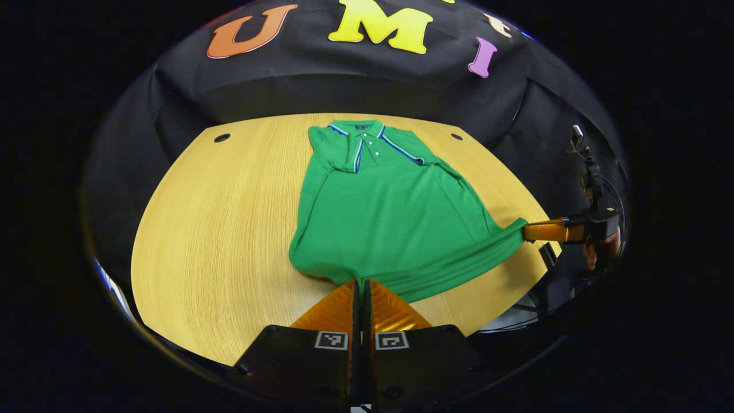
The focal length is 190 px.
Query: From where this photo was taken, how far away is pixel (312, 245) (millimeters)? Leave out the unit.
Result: 219
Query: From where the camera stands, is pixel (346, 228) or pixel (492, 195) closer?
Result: pixel (346, 228)
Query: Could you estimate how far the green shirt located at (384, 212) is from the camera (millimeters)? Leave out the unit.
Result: 271
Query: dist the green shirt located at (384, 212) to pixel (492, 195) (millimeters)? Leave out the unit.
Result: 298
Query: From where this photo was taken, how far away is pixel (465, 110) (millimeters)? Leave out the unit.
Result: 621
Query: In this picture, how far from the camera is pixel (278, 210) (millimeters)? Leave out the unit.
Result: 250
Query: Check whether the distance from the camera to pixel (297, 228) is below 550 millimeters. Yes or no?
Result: yes
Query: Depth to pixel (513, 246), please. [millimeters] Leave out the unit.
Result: 247
